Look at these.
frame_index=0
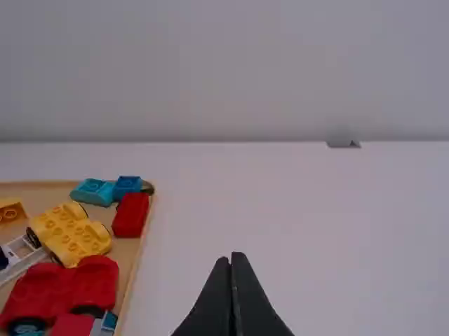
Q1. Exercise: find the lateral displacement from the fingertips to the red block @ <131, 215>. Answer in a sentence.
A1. Measured sideways from the fingers, the position of the red block @ <131, 215> is 13 cm to the left.

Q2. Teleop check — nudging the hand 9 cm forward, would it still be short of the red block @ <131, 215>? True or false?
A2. True.

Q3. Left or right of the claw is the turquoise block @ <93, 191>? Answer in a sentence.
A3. From the hand's current position, the turquoise block @ <93, 191> is to the left.

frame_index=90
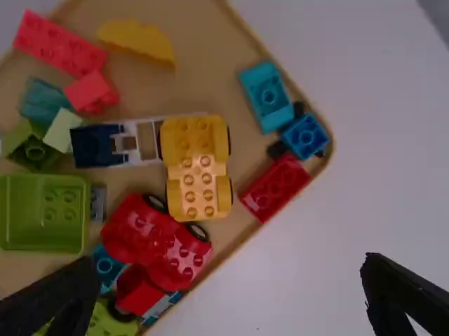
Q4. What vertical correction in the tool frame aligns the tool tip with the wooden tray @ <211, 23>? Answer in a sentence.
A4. On the wrist cam picture, the wooden tray @ <211, 23> is away from where the fingers aim, vertically, by 8 cm up.

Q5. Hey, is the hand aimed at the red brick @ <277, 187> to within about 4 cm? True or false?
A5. False.

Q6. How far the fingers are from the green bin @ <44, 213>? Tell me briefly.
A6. The green bin @ <44, 213> sits 20 cm from the gripper's fingertips.

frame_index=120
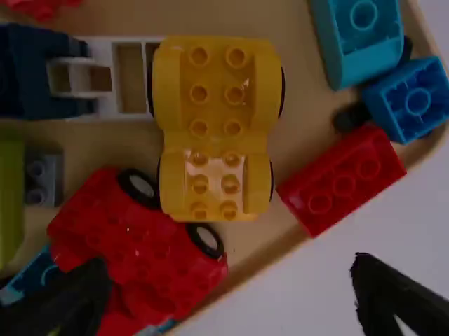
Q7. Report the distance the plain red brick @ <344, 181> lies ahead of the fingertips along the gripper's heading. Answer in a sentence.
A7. Ignoring sideways offset, the plain red brick @ <344, 181> is ahead of the fingertips along the approach axis by 7 cm.

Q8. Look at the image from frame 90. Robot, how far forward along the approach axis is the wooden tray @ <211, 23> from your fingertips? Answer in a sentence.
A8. For the fingertips to be even with the wooden tray @ <211, 23>, the arm must advance 22 cm.

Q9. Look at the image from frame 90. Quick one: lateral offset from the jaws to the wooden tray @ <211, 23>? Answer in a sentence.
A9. The arm's lateral step to align the jaws with the wooden tray @ <211, 23> is 2 cm to the left.

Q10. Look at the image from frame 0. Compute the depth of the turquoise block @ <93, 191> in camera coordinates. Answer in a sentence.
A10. The camera is separated from the turquoise block @ <93, 191> by 39 cm.

